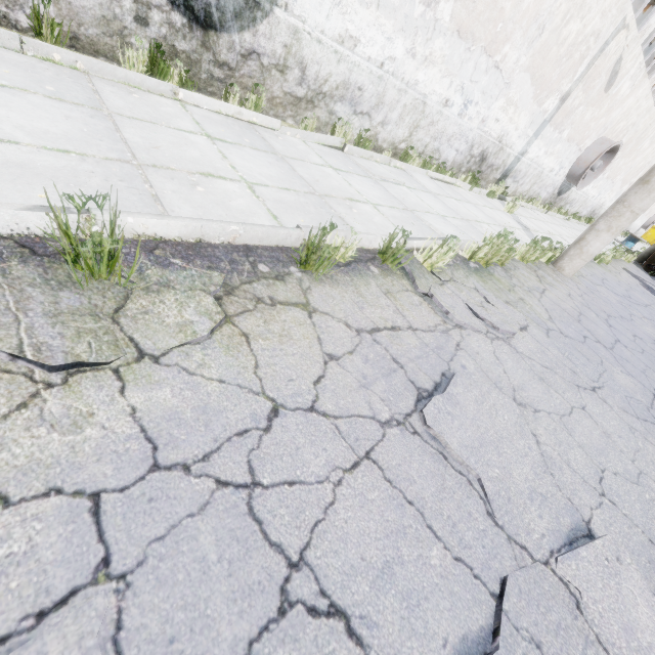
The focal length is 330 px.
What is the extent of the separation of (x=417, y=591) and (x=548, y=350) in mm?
3278

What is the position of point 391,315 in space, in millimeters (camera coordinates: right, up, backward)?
(537, 99, -2748)

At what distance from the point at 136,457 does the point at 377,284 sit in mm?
2340

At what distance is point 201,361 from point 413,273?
243 cm

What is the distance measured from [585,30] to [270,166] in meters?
10.5

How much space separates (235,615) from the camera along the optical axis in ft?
3.40

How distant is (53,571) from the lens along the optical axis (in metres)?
0.94

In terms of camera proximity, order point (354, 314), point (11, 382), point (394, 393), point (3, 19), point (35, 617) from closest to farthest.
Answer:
point (35, 617) → point (11, 382) → point (394, 393) → point (354, 314) → point (3, 19)

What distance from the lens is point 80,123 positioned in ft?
9.11

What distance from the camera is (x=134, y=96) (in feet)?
12.2

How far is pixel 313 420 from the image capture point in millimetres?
1682

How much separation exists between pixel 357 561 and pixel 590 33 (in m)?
13.4

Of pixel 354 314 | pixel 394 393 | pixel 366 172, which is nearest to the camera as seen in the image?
pixel 394 393

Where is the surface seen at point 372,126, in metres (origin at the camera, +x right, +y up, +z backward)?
(0.96, 4.35, -7.09)

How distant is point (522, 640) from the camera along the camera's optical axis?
1.32m

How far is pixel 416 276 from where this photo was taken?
3.36 meters

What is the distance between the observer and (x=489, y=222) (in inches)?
300

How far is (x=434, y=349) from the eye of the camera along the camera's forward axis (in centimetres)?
266

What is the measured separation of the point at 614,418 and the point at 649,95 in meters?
18.3

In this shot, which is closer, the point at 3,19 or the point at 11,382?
the point at 11,382

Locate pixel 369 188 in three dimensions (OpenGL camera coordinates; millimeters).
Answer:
(679, 2218, -5238)

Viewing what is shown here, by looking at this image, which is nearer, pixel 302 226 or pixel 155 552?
pixel 155 552

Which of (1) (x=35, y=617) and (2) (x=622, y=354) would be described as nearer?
(1) (x=35, y=617)
